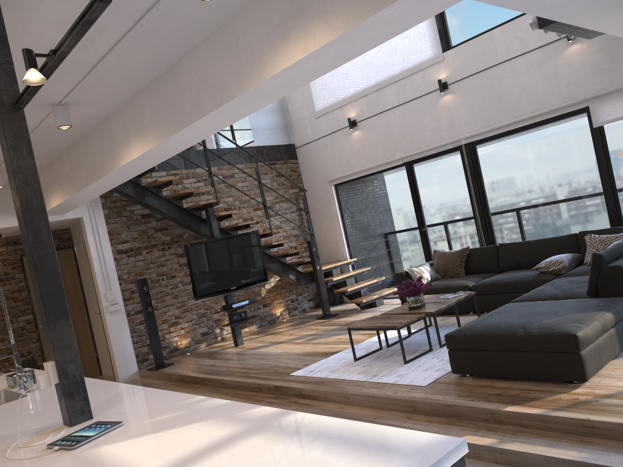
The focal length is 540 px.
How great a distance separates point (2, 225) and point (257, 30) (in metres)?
4.88

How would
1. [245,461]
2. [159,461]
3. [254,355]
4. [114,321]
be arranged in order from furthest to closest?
1. [114,321]
2. [254,355]
3. [159,461]
4. [245,461]

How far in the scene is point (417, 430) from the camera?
3.53 m

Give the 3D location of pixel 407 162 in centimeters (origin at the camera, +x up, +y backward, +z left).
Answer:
(118, -804, -143)

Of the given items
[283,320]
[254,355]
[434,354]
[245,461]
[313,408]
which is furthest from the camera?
[283,320]

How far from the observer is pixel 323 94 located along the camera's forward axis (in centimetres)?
895

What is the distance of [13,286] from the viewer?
26.3ft

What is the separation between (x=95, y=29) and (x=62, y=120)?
1249 millimetres

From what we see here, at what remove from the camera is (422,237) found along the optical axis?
806 centimetres

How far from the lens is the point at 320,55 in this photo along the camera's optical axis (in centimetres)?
286

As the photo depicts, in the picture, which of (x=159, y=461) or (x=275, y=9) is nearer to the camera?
(x=159, y=461)

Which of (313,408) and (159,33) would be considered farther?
(313,408)

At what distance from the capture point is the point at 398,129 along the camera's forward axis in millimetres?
7984

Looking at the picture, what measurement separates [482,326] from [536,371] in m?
0.50

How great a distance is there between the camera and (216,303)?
8.22 m

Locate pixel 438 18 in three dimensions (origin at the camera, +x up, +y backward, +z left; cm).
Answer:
(300, -725, -170)

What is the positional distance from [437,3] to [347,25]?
43 centimetres

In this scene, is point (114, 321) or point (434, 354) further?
point (114, 321)

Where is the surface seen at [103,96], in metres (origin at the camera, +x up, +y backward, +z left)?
(1.11, -4.13, 1.59)

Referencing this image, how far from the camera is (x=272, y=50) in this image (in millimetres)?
3003

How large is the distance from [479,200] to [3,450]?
249 inches

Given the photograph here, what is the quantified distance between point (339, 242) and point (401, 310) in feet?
12.9

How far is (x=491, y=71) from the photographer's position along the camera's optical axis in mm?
6805
